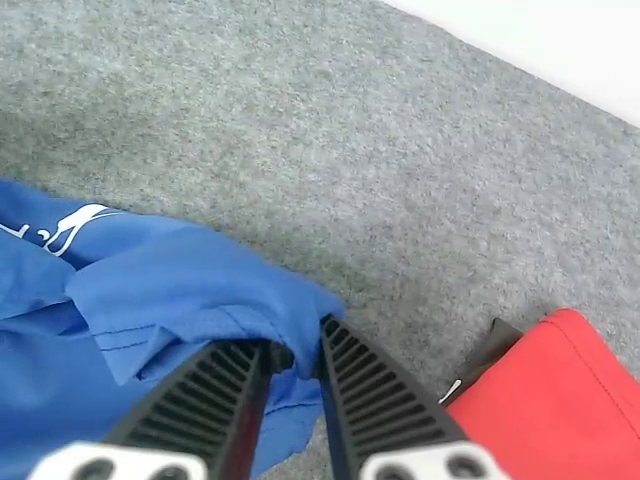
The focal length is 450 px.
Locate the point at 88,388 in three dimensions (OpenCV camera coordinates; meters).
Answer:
(-0.099, 0.066, 0.198)

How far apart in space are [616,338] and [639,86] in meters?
0.216

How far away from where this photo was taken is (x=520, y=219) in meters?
0.348

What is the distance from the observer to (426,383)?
11.47 inches

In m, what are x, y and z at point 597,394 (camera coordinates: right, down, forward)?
(0.159, 0.089, 0.257)

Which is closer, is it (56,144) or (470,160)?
(56,144)

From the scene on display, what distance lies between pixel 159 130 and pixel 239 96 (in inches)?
2.33

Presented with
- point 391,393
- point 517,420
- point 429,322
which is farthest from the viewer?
point 429,322

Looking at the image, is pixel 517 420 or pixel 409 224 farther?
pixel 409 224

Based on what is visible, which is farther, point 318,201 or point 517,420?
point 318,201

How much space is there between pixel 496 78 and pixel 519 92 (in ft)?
0.077

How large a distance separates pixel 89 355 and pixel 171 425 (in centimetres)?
14.1

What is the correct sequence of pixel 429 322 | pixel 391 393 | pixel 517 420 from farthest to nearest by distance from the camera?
pixel 429 322, pixel 517 420, pixel 391 393

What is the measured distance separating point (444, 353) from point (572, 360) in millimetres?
74

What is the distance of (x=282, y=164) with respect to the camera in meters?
0.306

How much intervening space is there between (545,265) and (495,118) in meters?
0.124

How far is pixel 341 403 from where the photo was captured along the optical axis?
0.308 feet

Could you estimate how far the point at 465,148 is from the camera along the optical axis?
1.158 feet

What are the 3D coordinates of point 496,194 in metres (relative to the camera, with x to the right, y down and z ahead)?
(0.138, -0.032, 0.349)

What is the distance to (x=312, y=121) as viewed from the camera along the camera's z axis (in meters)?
0.322

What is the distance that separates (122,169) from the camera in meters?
0.277

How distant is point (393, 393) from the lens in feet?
0.314

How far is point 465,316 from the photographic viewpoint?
0.313 m
